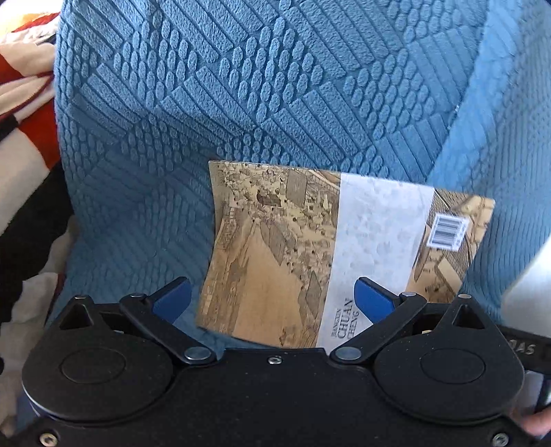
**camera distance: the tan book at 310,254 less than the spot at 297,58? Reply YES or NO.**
NO.

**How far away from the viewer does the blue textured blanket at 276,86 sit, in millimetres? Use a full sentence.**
From the viewpoint of this photo, the blue textured blanket at 276,86 is 198mm away.

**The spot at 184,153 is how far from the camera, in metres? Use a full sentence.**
The spot at 184,153 is at a depth of 0.242m.

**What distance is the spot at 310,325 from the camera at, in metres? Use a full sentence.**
The distance from the camera to the spot at 310,325 is 0.243m.

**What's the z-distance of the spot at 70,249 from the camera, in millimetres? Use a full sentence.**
The depth of the spot at 70,249 is 259mm.

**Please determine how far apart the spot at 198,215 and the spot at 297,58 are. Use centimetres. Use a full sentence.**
The straight-line distance between the spot at 198,215 and the spot at 297,58 is 19.3cm.

